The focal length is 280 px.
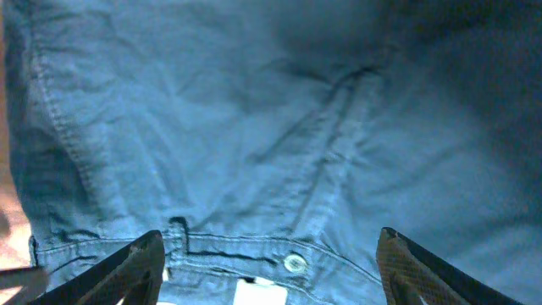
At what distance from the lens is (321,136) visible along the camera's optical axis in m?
0.21

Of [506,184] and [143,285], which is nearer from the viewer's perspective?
[143,285]

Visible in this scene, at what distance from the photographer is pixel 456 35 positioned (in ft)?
0.66

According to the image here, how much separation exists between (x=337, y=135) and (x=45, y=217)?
0.25 meters

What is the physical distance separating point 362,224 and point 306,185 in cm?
5.7

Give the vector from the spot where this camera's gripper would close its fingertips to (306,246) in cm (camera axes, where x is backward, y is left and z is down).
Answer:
(-13.2, -3.2, 4.4)

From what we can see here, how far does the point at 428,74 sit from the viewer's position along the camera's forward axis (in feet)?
0.68

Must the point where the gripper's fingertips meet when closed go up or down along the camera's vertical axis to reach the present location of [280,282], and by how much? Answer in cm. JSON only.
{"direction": "down", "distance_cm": 7.6}

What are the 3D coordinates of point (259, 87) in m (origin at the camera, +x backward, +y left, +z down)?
(-0.211, 0.007, -0.049)

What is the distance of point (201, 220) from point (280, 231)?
0.217 ft

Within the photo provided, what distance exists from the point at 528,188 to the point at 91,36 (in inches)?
14.23

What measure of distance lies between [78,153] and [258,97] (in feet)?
0.50

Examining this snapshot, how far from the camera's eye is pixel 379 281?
0.23 metres

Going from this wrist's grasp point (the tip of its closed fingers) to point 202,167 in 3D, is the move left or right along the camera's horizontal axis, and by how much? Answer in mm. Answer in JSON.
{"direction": "left", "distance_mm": 52}

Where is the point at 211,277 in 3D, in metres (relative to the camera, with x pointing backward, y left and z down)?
(-0.232, 0.049, 0.107)

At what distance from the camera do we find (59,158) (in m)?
0.22

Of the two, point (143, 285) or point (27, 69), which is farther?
point (27, 69)

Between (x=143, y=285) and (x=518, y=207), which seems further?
(x=518, y=207)

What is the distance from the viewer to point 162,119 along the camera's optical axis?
0.22 meters

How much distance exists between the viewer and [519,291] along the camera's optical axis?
0.23 meters

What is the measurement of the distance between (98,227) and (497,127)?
0.33 metres

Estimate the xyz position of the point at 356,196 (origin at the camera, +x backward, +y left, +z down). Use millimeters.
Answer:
(-220, -70, 37)

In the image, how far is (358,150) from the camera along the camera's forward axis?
0.22 m

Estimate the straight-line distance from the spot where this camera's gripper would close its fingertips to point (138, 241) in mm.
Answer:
42

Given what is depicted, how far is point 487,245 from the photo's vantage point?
223 mm
